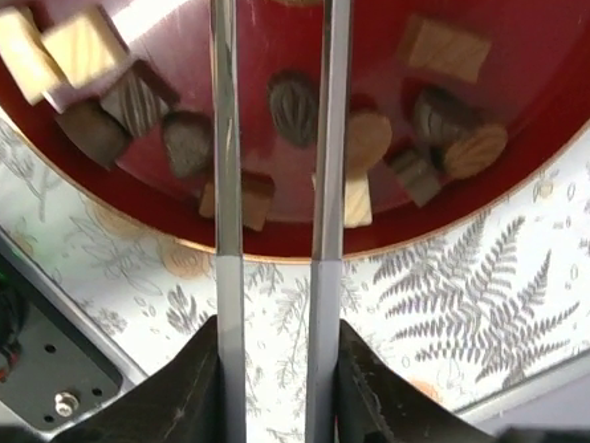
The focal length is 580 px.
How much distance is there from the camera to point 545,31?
0.27 m

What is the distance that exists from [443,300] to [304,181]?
11.2 centimetres

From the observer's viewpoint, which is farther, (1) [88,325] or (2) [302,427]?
(2) [302,427]

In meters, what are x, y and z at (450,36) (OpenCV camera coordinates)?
(0.065, -0.078, 0.248)

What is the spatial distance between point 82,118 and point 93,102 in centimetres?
1.1

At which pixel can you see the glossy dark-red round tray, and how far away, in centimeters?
(564, 16), 26.3 centimeters

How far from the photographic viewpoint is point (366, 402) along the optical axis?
0.288ft

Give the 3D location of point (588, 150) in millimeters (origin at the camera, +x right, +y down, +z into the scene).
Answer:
(148, -36, 295)

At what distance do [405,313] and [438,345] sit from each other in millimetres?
33

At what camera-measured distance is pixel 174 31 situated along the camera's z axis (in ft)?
0.84

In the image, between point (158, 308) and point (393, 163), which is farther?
point (158, 308)

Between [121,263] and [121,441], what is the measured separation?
0.829ft

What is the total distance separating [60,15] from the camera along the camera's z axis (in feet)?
0.82

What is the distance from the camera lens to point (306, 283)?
1.057 feet

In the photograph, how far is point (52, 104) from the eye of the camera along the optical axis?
260 mm

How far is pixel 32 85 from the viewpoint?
24.3 cm

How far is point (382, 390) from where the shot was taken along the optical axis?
93 millimetres

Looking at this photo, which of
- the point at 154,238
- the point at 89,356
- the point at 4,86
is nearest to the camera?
the point at 4,86
